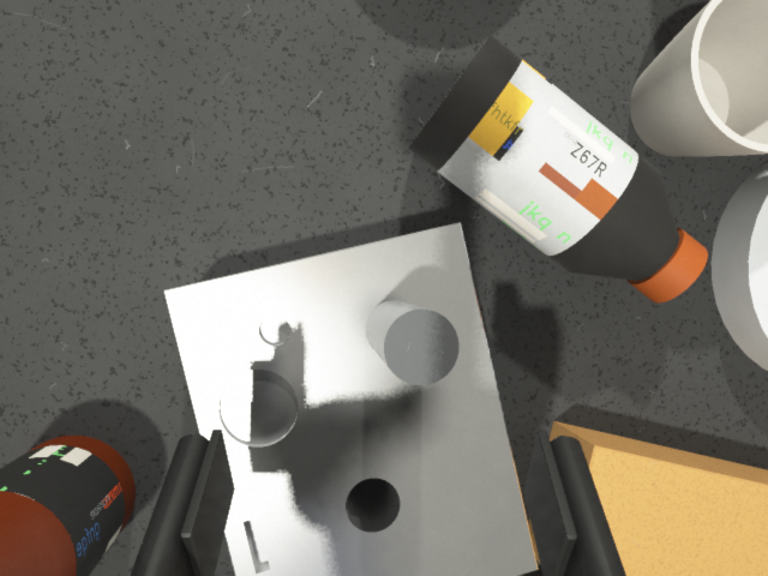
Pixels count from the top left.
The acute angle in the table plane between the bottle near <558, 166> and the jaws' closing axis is 36°.
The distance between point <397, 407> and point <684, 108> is 16 centimetres.
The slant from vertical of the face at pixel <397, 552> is 90°.
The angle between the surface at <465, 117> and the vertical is 62°.
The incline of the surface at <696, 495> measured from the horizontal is 0°.
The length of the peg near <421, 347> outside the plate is 5 centimetres.
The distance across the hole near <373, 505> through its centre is 2 centimetres.
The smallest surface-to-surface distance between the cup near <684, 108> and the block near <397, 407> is 10 centimetres.
